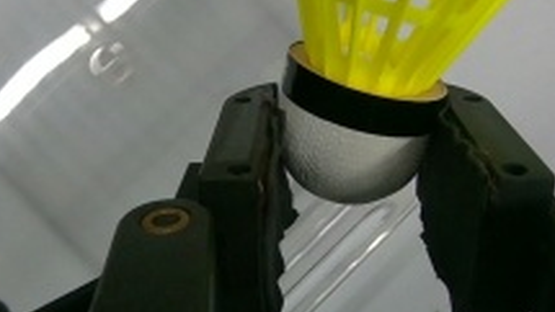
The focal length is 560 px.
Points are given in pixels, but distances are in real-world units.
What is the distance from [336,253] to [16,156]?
156 mm

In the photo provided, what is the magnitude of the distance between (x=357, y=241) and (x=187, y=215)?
8.11 inches

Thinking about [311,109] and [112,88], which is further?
[112,88]

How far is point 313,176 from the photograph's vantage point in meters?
0.099

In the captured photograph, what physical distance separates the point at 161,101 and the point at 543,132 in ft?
0.613

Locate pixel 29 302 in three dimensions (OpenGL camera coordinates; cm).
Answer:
(-11.4, -6.7, -26.8)

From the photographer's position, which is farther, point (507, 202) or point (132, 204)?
point (132, 204)

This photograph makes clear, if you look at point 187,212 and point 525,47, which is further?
point 525,47

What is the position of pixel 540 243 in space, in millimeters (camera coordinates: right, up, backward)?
(36, -12, -75)

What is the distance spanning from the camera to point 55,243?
0.266 m

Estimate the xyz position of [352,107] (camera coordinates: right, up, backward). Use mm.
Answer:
(12, 8, -92)

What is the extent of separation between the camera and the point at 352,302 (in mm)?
272

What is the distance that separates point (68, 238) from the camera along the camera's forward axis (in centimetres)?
26.6

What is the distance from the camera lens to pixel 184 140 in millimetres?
266

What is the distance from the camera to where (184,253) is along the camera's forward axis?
6.7cm

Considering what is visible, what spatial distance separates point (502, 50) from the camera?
269 millimetres

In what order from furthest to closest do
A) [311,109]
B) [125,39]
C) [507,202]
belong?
[125,39] → [311,109] → [507,202]

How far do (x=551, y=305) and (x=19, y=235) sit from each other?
0.247 m

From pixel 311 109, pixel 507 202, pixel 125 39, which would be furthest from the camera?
pixel 125 39

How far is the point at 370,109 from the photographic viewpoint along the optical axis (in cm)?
9.1

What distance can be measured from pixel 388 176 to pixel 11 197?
220mm

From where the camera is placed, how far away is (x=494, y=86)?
27.0cm
